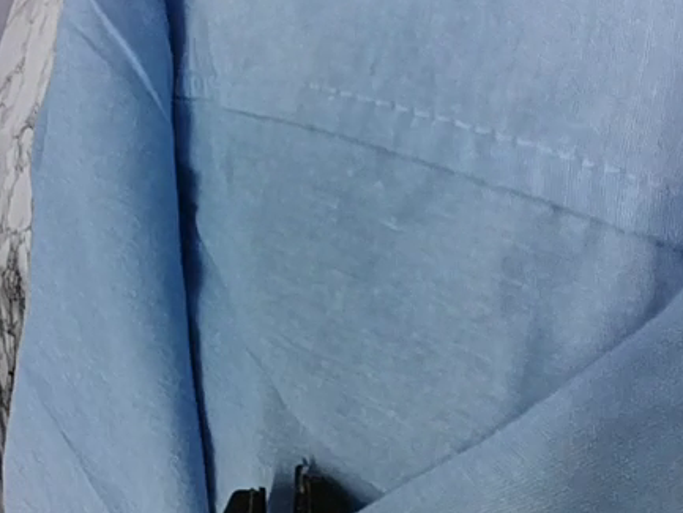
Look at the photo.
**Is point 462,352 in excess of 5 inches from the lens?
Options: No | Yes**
No

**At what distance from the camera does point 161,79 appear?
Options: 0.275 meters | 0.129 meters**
0.129 meters

